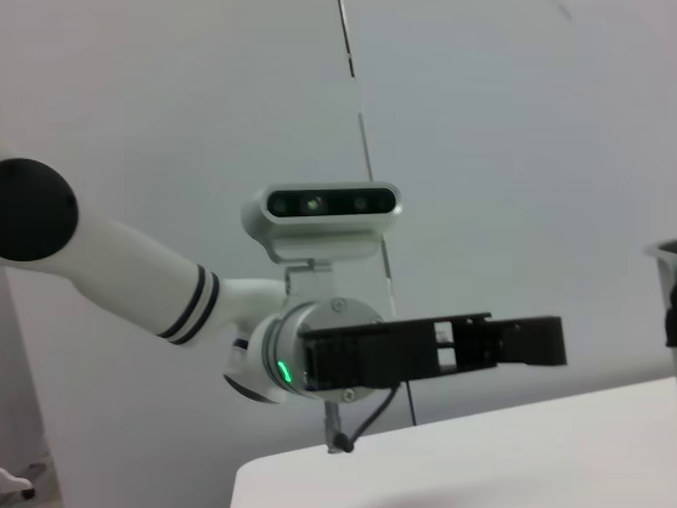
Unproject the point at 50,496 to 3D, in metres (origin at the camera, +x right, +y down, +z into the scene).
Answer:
(-1.329, 1.123, 3.481)

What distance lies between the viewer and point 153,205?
830 millimetres

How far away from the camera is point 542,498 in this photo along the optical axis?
632mm

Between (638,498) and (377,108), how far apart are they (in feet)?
1.560

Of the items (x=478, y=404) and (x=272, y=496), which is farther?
(x=478, y=404)

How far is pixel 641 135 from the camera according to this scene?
847 mm

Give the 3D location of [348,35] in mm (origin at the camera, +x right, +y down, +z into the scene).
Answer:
(11, -241, 816)

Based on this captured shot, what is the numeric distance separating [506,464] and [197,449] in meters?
0.366

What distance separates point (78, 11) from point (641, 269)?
696mm

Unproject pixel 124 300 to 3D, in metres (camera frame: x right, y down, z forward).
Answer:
(-0.137, 0.030, 0.480)

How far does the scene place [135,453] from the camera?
870 mm

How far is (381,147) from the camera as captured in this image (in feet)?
2.736

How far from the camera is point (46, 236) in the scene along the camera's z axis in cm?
44.6

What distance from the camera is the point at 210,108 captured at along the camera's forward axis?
819 mm

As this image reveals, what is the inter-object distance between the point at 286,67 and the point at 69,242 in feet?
1.400

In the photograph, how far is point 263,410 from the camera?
0.871m

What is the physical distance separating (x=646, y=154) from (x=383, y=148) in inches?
12.08

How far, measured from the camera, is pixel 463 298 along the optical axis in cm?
86.4

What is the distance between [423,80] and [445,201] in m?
0.138
